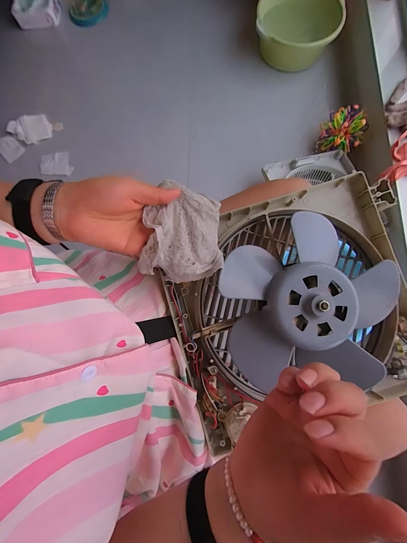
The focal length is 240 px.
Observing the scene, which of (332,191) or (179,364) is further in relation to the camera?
(332,191)

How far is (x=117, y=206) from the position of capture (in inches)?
9.87

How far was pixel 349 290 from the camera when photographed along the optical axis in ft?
0.94

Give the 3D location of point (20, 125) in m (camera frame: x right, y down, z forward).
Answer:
(-0.801, -0.636, 1.046)

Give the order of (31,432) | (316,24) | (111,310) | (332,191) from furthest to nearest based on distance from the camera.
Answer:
(316,24) > (332,191) > (111,310) > (31,432)

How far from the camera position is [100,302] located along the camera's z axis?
25.3cm

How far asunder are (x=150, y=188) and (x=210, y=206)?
0.08 m

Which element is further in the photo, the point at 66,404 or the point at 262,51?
the point at 262,51

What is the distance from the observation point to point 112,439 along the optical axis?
0.695ft

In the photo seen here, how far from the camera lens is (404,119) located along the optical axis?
798 mm

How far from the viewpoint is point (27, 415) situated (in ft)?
0.57

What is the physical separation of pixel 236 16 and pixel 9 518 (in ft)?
5.94

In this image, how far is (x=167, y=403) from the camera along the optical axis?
1.025 ft

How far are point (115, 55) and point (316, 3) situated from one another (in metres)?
0.99

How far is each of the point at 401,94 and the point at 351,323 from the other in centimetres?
102.9

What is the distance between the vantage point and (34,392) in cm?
18.2

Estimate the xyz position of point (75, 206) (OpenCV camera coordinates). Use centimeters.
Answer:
(-13.1, -6.6, 24.4)

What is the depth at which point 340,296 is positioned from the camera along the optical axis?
28.7cm

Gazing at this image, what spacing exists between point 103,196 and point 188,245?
0.11 m

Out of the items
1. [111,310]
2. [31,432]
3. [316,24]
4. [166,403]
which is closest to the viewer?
[31,432]

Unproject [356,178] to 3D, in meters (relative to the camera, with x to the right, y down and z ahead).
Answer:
(0.238, -0.145, 0.373)

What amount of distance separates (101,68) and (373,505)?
184.2 centimetres
